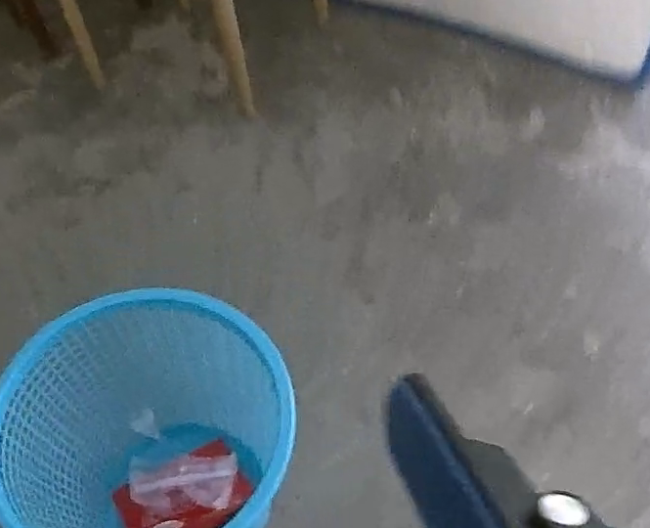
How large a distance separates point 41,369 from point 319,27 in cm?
92.6

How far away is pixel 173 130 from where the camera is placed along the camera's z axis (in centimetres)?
97.9

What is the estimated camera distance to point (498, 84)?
1.000m

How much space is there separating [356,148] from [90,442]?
58.6 cm

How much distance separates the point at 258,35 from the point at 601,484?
1.005 metres

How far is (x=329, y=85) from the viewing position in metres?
1.027

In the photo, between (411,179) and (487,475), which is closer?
(487,475)

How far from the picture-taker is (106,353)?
0.514 meters

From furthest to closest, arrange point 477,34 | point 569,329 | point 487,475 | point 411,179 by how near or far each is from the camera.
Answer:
point 477,34 > point 411,179 > point 569,329 > point 487,475

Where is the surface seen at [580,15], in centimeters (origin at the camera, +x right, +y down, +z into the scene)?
(48.5, -42.5, 95.5)

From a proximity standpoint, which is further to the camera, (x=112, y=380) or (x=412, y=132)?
(x=412, y=132)

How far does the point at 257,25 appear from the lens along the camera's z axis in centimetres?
118.3

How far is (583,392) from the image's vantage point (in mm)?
636

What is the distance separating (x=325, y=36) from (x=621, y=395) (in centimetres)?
85.0

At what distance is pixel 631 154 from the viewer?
0.869 m

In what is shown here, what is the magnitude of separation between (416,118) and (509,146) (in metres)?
0.158

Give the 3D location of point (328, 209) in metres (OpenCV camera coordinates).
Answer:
(0.006, -0.075, 0.838)

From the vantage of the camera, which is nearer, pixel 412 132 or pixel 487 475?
pixel 487 475

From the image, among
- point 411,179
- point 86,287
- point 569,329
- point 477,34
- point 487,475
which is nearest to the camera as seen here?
point 487,475

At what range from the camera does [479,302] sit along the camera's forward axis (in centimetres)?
72.3

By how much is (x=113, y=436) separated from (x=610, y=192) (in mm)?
741

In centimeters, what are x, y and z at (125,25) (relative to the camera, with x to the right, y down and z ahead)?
(-43.9, -55.0, 125.1)

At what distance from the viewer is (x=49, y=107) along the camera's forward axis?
42.02 inches
